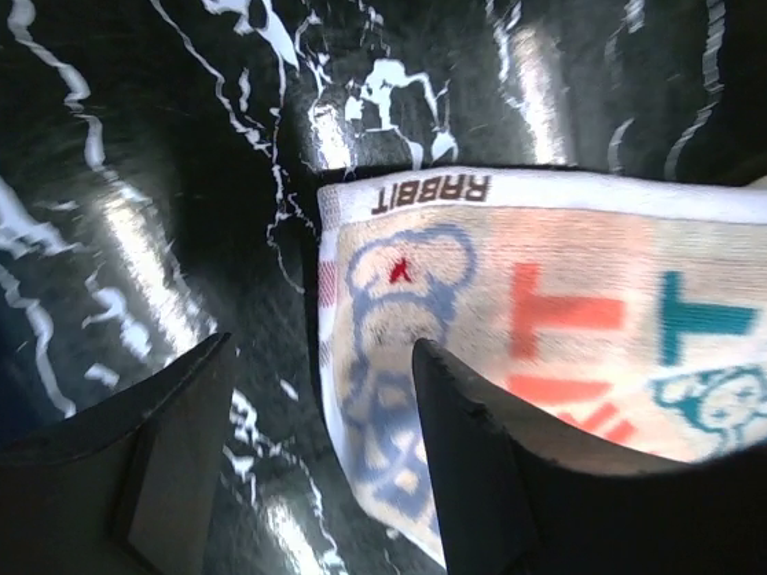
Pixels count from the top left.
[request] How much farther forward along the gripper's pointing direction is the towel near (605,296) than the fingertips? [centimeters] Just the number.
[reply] 3.8
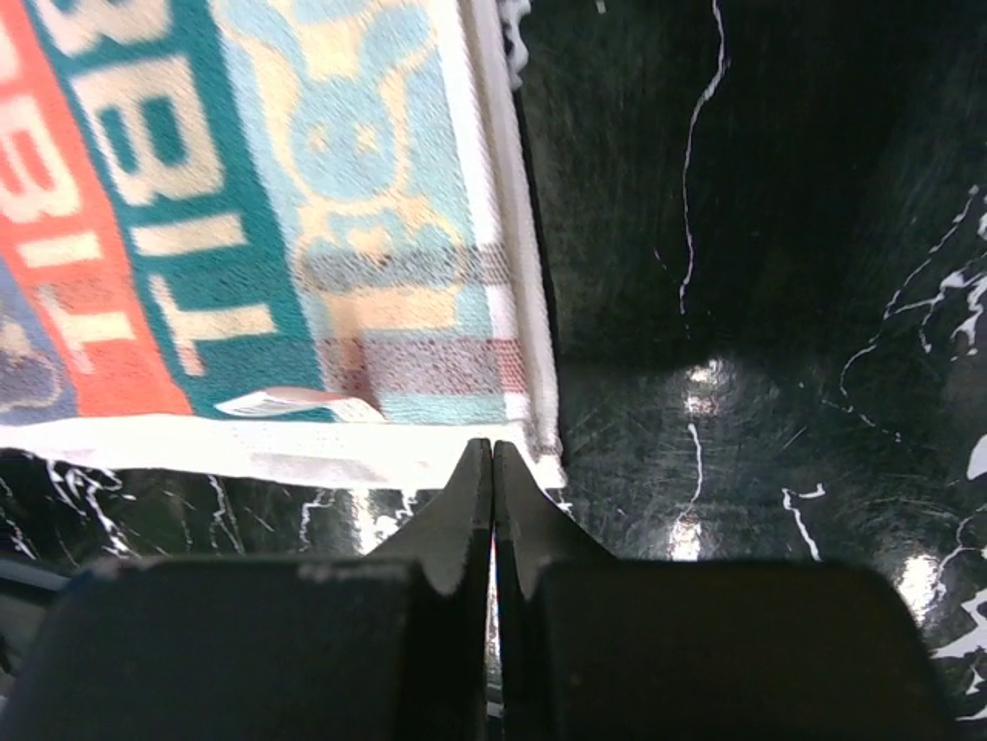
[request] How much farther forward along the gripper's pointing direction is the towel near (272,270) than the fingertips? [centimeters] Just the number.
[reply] 5.8
